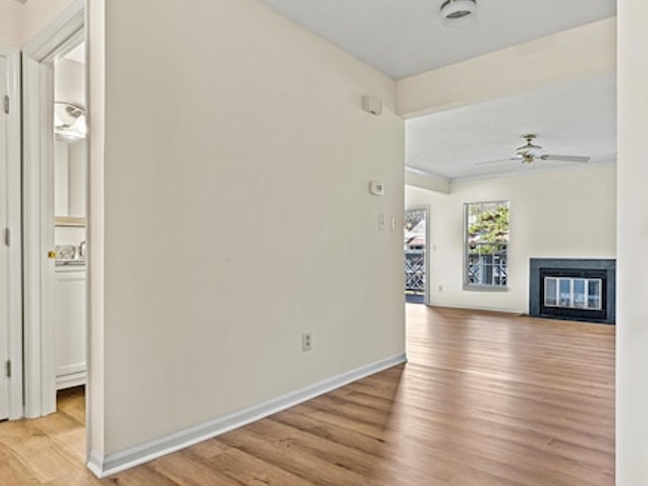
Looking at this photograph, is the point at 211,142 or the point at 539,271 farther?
the point at 539,271

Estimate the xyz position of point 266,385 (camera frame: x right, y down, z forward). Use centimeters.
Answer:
(-35, 86, 264)

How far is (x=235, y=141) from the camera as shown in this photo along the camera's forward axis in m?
2.48

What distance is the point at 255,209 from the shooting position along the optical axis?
259cm

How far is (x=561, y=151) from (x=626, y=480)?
18.4 ft

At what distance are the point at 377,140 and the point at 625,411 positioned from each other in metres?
2.63

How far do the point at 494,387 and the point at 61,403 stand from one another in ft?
9.64

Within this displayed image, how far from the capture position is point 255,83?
8.58 feet

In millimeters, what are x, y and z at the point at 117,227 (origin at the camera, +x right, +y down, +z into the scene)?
(-918, -68, 1969)

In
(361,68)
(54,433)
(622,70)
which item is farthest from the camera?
(361,68)

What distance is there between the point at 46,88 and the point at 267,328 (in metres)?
1.94

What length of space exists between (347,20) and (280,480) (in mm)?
2653

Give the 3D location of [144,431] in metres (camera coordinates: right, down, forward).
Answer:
(-0.83, 0.88, 2.03)

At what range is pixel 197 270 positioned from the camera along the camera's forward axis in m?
2.28

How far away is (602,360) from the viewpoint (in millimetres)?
4031

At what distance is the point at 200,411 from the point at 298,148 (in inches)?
66.2

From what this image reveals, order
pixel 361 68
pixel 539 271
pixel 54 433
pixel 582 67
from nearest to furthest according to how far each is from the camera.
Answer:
pixel 54 433 < pixel 582 67 < pixel 361 68 < pixel 539 271

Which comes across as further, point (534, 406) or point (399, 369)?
point (399, 369)

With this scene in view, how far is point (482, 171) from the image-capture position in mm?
7477

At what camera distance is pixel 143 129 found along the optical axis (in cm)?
206

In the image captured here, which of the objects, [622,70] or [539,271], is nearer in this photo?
[622,70]

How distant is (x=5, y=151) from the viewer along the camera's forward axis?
2.53 m

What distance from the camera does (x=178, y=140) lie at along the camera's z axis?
2.21 m
